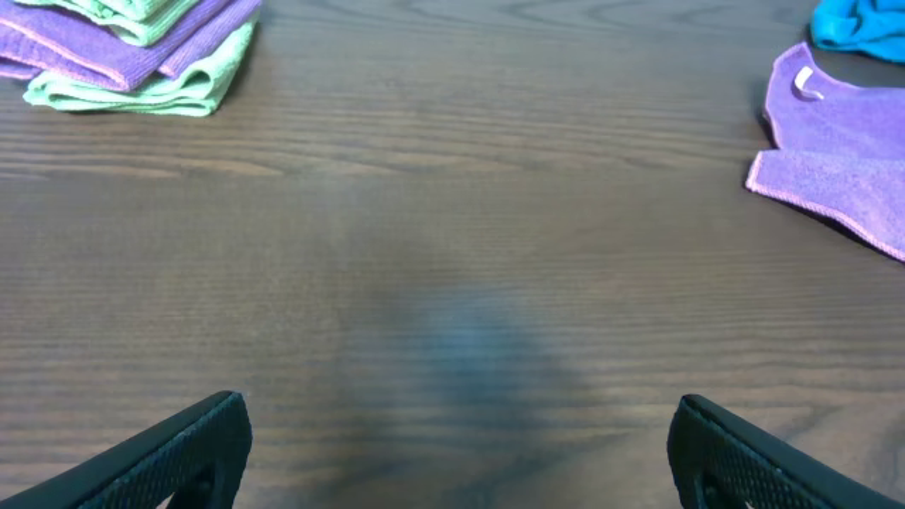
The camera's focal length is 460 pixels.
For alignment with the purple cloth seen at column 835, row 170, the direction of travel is right.
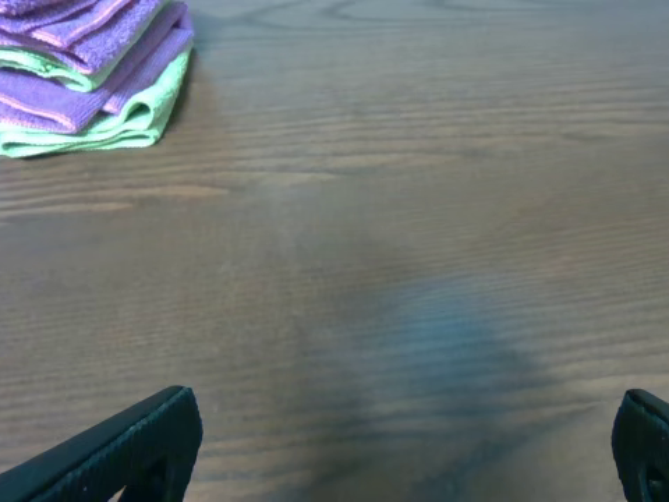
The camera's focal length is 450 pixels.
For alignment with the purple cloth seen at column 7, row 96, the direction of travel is left.
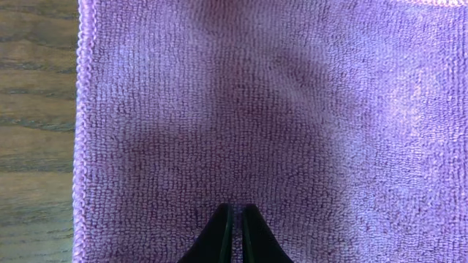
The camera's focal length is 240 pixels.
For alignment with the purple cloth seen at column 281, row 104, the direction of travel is right.
